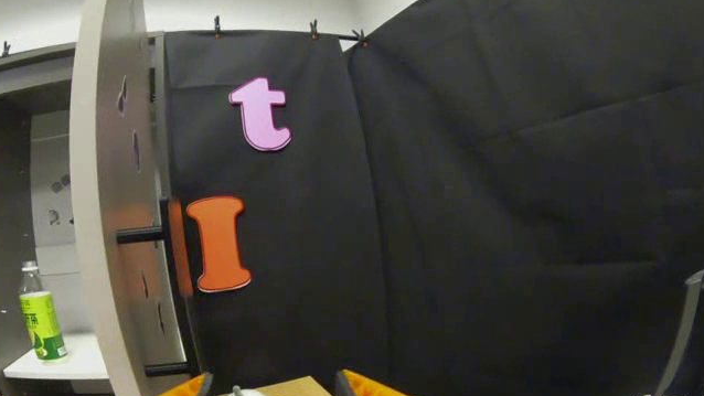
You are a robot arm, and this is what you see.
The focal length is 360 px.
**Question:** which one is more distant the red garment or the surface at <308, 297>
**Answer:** I don't see any red garment in this image.

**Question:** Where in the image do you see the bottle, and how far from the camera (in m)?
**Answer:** <40, 325>, 0.390m

